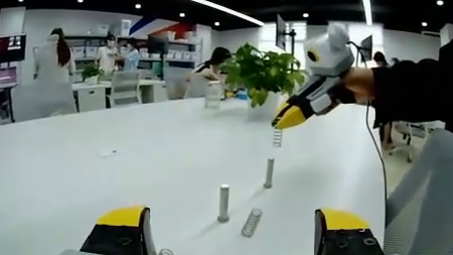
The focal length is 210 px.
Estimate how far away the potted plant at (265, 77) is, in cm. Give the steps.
Actual span ≈ 27.9 cm
Endpoints: (238, 49), (280, 94)
Apparent span = √((280 - 238)² + (94 - 49)²) = 62 px
Distance from the camera = focal length × actual span / apparent span = 210 × 27.9 / 62 = 94.5 cm
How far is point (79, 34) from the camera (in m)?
3.876
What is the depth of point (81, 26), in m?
3.990
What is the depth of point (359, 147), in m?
0.604
